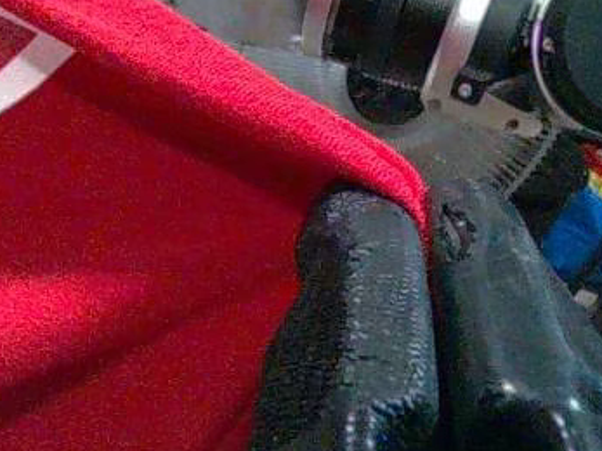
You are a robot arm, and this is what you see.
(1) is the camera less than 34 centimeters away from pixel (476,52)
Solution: yes
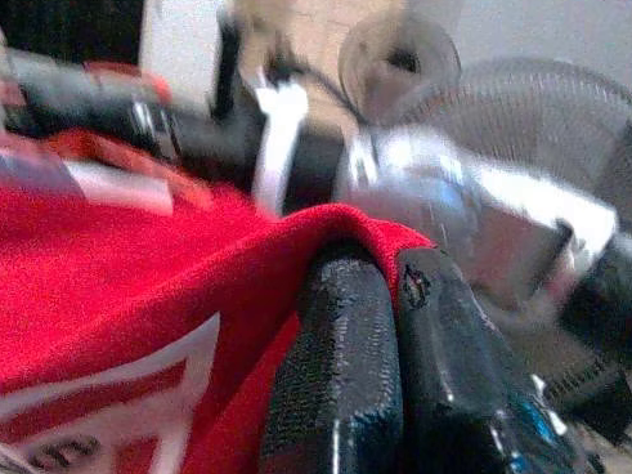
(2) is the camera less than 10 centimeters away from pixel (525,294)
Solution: no
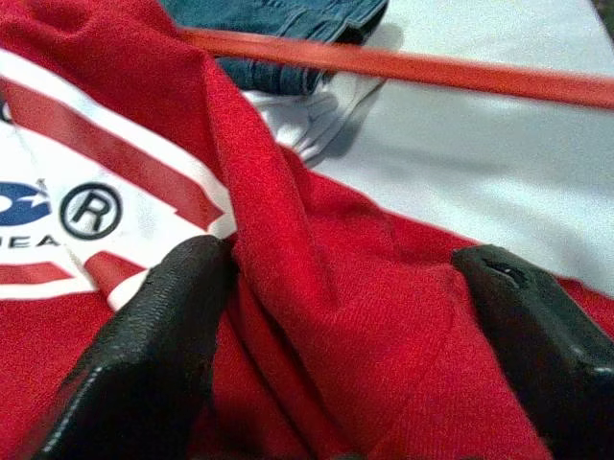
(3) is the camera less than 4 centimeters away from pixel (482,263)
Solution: no
